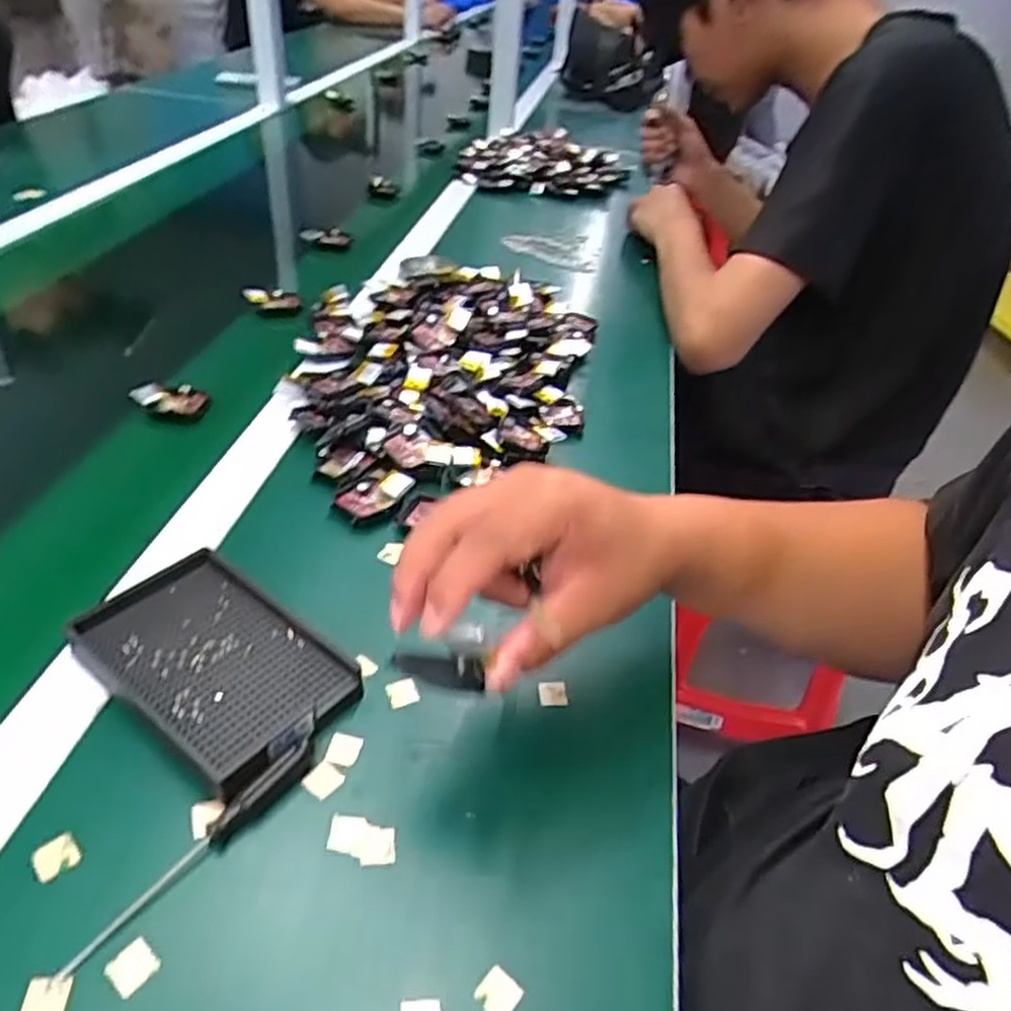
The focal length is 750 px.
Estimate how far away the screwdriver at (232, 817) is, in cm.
33.4
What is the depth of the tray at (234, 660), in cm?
40.2
